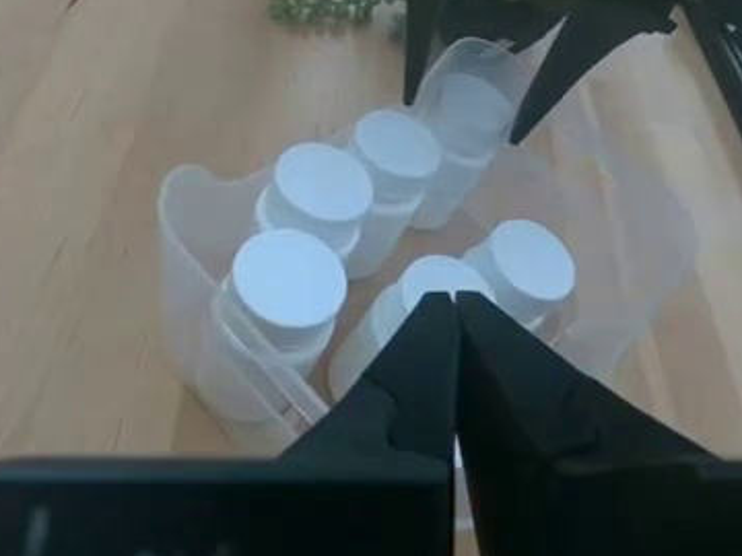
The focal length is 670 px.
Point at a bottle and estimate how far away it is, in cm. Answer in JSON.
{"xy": [392, 147], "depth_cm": 26.2}
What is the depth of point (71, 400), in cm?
23.0
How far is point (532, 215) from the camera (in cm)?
38.2
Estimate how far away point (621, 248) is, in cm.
39.3
